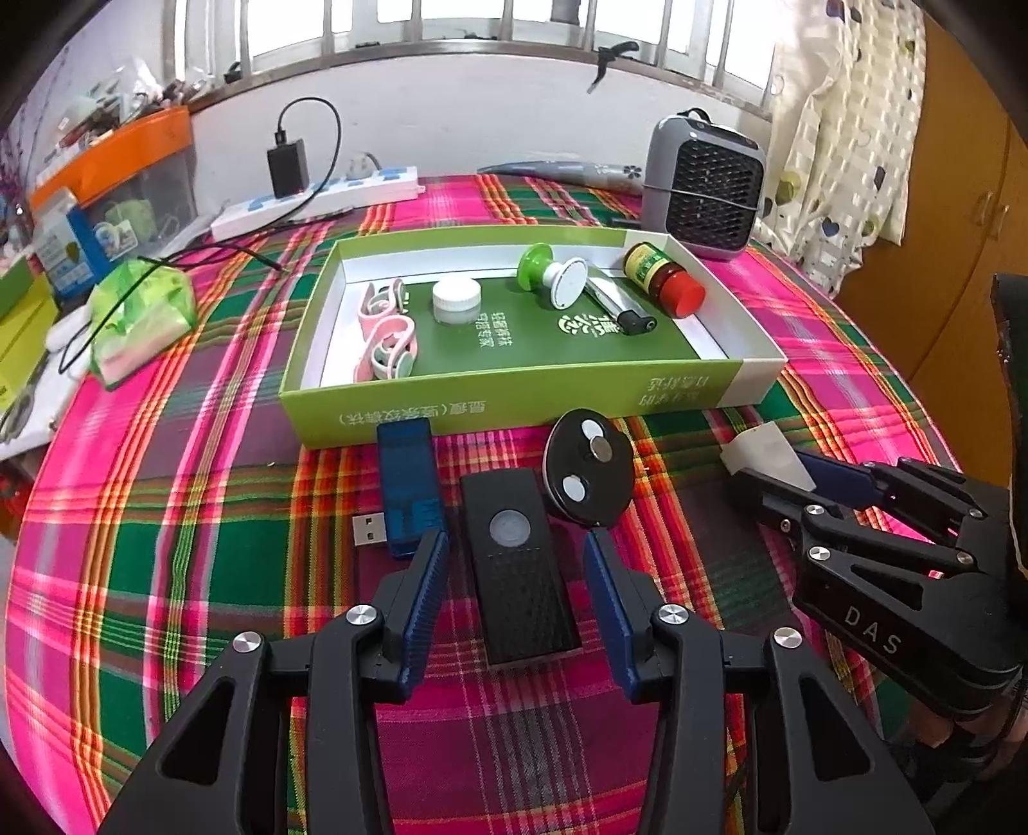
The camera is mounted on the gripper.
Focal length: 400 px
Is the width of the black remote above 2 inches?
a: No b: Yes
a

